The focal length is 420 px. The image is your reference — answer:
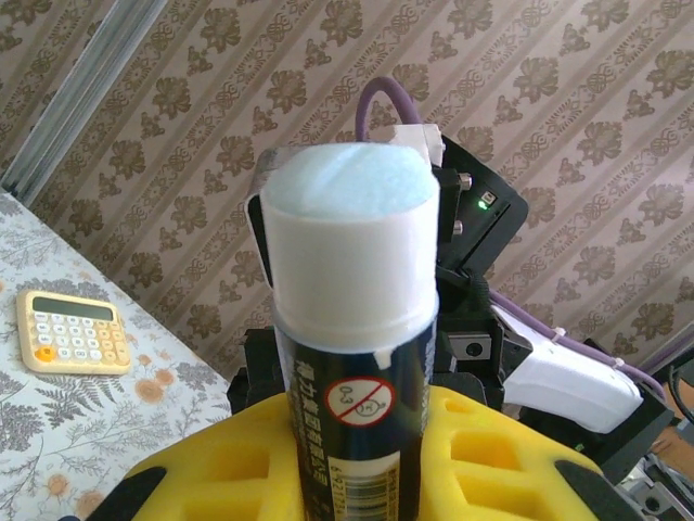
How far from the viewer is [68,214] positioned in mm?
761

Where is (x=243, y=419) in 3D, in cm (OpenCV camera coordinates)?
(-2.0, 3.0, 7.9)

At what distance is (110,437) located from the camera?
493mm

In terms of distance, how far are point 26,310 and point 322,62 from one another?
0.541 metres

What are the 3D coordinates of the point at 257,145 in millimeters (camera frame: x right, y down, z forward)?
(-156, -192, 704)

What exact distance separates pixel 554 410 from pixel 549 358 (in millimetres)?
72

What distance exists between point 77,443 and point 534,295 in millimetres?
679

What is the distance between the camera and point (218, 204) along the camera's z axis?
730 millimetres

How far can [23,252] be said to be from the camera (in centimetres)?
61.7

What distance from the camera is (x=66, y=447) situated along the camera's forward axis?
0.451 metres

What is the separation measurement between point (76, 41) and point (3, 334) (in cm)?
44.5

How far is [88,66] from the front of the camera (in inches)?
26.58

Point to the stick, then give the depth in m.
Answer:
(352, 327), 0.055 m

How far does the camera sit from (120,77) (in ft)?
2.298

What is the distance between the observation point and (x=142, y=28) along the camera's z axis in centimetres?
67.6

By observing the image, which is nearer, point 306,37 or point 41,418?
point 41,418

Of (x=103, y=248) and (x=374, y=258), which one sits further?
(x=103, y=248)

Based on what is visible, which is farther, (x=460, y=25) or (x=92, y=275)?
(x=92, y=275)
